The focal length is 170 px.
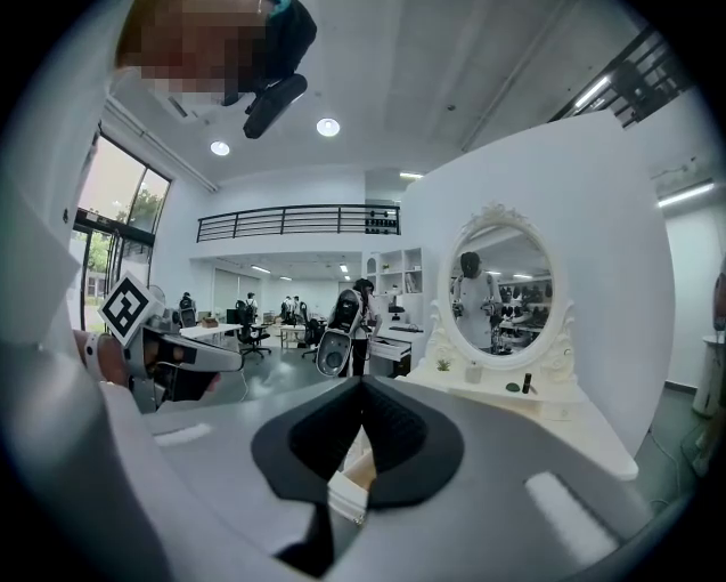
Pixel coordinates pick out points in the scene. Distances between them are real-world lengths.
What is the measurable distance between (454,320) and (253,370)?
313.3 cm

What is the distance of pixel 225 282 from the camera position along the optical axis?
5225mm

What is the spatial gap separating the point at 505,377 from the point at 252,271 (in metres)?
6.79

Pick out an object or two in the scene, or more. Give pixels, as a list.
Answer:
- oval mirror (507, 290)

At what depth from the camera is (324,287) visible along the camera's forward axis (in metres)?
5.90

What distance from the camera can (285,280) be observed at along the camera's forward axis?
5695 mm

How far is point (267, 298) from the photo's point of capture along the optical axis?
5.47 metres

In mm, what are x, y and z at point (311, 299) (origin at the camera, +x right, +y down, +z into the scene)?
(-1702, 285, 5565)

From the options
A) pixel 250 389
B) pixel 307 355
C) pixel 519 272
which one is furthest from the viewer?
pixel 307 355

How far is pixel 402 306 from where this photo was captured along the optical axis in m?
3.53

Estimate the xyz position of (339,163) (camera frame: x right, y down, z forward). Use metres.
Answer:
(-0.678, -3.637, 4.237)

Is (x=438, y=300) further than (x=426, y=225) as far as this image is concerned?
No

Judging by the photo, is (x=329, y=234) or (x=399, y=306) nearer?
(x=399, y=306)

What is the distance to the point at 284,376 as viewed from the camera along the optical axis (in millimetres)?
2456

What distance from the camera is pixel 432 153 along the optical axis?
13.506 ft

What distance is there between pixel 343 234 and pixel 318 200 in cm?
129.7

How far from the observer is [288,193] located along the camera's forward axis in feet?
14.07

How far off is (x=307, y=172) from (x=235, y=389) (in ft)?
17.78
